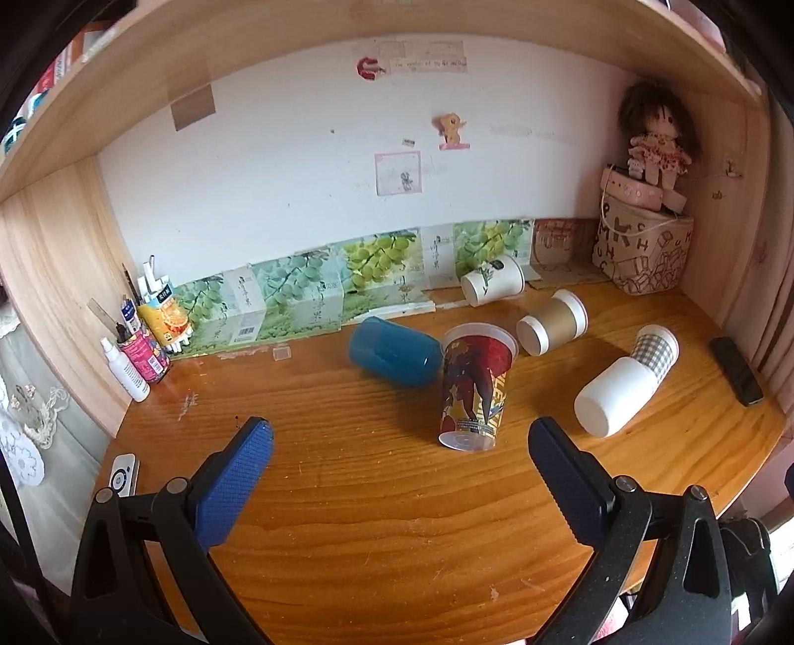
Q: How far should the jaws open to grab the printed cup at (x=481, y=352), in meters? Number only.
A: 0.061
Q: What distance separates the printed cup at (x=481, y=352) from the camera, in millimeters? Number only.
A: 293
